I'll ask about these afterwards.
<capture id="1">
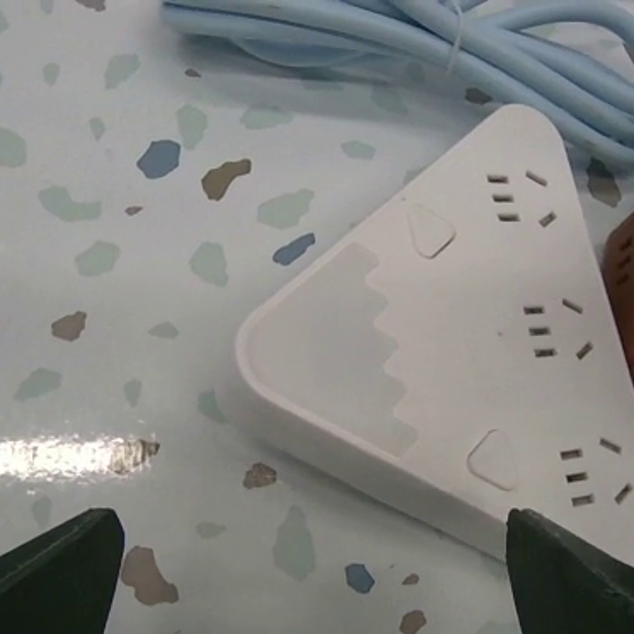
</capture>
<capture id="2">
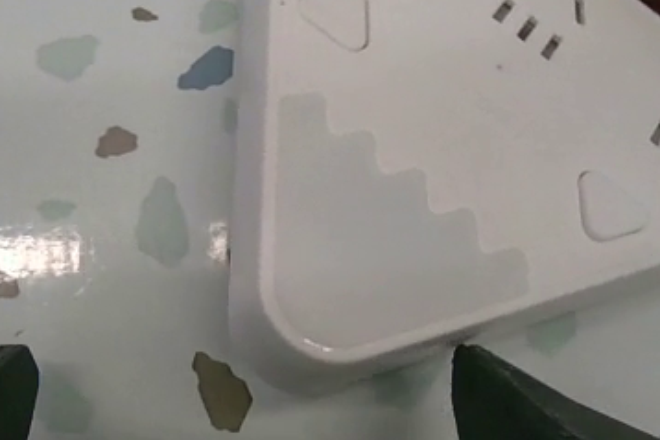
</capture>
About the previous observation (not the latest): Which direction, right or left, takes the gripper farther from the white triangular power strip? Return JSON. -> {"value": "left"}
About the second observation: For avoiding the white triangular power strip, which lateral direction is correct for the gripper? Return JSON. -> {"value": "left"}
